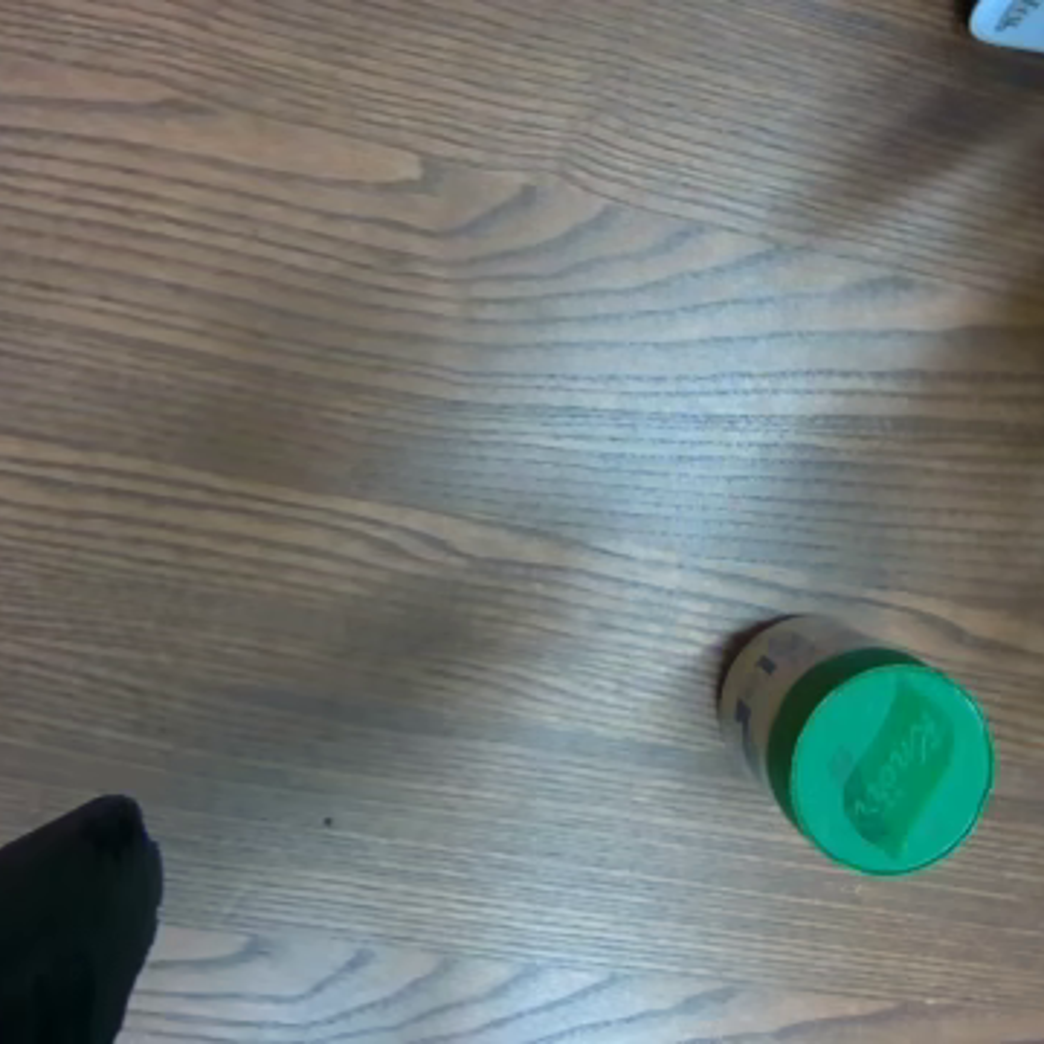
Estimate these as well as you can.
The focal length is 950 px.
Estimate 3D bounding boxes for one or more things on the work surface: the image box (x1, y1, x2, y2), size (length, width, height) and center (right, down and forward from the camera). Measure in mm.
- green-lidded jar: [719, 618, 995, 876], [69, 61, 88], [104, 68, 310] mm

